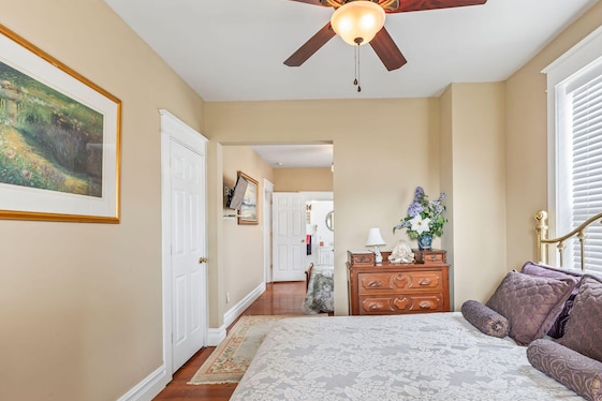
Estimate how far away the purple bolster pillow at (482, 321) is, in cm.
164.8
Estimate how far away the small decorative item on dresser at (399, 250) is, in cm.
290.2
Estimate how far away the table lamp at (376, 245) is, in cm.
298.6
